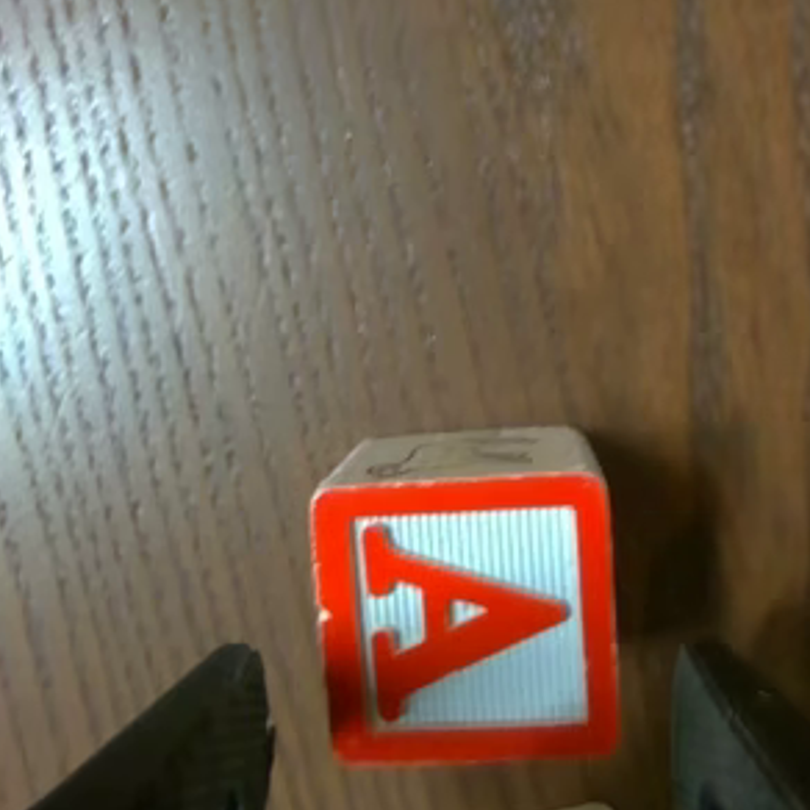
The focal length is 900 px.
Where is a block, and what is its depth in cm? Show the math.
Position in the image: (461, 550)
Edge pixels: (319, 605), (612, 589)
Size in the image = sqrt((612 - 319)^2 + (605 - 589)^2) = 293 px
Actual size: about 2.8 cm
Depth = focal length * actual size / size in the image = 900 * 2.8 / 293 = 8.6 cm
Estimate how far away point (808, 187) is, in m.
0.114
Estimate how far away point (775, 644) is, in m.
0.120
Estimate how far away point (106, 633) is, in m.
0.126
